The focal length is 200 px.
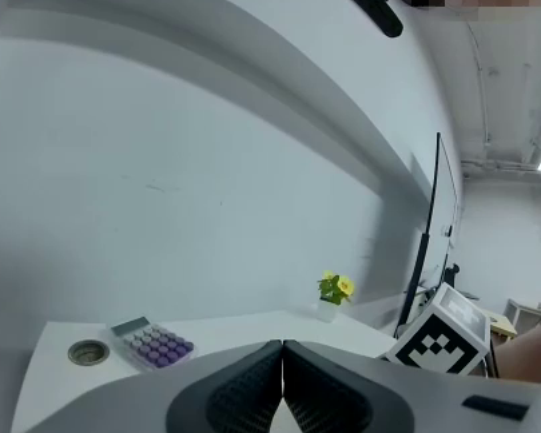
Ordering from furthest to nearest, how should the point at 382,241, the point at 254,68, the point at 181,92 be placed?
the point at 382,241 → the point at 254,68 → the point at 181,92

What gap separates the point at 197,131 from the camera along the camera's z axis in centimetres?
48.9

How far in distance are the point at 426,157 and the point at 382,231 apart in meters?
0.687

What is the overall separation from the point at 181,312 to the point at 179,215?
0.266 metres

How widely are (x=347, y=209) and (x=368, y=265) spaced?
17.22 inches

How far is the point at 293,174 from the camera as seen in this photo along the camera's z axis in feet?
2.256

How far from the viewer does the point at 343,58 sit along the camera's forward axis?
569 mm

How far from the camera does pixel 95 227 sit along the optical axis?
371 millimetres

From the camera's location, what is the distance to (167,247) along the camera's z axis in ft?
1.547

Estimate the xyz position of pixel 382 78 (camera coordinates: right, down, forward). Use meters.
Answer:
(0.489, -0.631, 0.745)

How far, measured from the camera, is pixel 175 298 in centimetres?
48.7

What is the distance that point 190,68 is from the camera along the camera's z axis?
0.453 meters

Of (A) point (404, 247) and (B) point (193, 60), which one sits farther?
(A) point (404, 247)

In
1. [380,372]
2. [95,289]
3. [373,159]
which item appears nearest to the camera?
[380,372]

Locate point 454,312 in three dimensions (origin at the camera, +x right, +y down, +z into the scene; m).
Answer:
(0.157, 0.078, 0.121)

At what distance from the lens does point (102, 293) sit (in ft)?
1.240

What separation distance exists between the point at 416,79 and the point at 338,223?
121.9 centimetres

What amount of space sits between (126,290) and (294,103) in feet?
2.478

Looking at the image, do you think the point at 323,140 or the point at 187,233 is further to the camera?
the point at 323,140

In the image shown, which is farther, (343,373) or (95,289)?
(95,289)

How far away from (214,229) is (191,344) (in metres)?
0.311

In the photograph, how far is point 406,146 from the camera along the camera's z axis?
0.931 m

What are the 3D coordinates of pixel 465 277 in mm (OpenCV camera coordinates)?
(4057, 1172, 3033)
